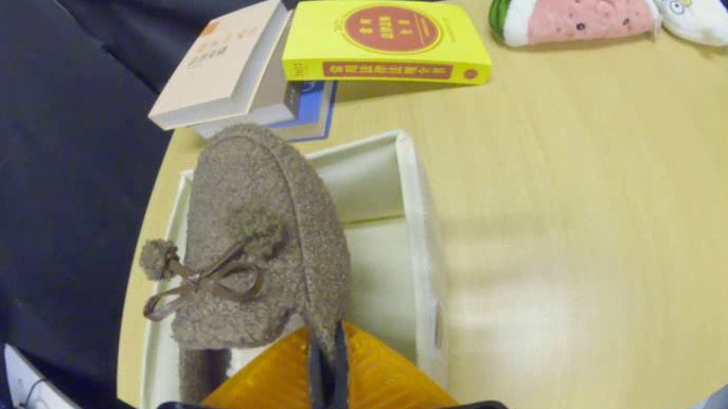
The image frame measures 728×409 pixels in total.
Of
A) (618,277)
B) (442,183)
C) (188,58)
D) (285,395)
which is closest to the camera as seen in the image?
(285,395)

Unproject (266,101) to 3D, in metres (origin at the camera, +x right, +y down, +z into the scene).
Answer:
(-0.124, -0.151, 0.407)

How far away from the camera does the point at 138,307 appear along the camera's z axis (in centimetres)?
38.8

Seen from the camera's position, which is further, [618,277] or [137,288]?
[137,288]

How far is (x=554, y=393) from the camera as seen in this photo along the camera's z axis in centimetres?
22.4

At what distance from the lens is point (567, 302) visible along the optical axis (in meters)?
0.265

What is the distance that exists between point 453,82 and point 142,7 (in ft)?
2.497

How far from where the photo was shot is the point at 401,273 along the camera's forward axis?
0.317m

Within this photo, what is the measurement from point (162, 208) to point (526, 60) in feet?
2.035

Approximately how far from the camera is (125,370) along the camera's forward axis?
34.9 cm

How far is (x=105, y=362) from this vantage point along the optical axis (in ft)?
2.024

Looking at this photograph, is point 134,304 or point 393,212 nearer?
point 393,212

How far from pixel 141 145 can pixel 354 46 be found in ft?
2.419

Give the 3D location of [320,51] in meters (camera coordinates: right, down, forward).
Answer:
(-0.052, -0.218, 0.385)

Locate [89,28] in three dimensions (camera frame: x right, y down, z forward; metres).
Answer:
(-0.722, -0.518, 0.551)

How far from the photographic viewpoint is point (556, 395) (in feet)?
0.728

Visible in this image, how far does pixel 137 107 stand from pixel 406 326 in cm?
93.1

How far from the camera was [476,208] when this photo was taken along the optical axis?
34.0cm

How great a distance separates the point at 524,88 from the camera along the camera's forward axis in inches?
15.71

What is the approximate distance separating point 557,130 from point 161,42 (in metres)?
0.908

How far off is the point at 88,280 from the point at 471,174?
2.896 ft

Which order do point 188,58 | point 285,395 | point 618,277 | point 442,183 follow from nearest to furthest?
point 285,395, point 618,277, point 442,183, point 188,58

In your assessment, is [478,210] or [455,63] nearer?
[478,210]
